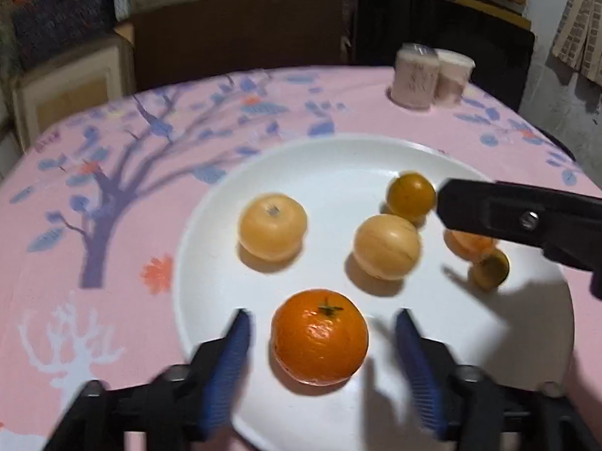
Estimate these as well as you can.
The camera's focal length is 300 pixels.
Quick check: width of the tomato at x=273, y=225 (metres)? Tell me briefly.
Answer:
That'd be about 0.039 m.
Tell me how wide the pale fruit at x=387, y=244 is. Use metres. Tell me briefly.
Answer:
I'd put it at 0.038 m.
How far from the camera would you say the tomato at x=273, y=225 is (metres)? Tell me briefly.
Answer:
The depth is 0.173 m.
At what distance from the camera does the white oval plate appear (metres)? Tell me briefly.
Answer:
About 0.123 m from the camera.
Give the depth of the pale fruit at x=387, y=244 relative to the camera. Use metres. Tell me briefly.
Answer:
Maybe 0.161 m.
